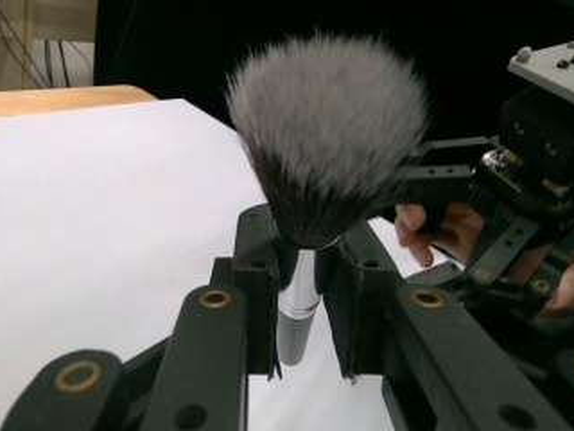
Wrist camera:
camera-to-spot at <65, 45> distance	163cm
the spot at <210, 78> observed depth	128cm
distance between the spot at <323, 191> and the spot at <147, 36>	149cm
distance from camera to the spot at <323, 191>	7cm
